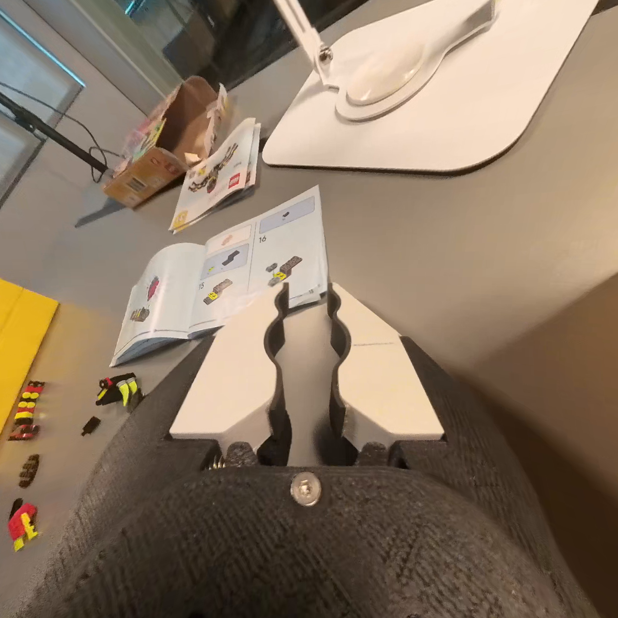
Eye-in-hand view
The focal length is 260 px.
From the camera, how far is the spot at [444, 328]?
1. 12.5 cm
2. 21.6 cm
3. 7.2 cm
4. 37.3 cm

1.

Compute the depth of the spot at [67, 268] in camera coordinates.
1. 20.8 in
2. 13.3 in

1.

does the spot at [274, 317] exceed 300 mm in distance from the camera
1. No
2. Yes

1.

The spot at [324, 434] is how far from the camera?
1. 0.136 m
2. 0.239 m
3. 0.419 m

1.

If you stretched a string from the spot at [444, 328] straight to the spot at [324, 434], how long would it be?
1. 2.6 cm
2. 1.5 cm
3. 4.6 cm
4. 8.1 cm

4.

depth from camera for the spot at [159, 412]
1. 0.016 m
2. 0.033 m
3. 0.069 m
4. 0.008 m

3.

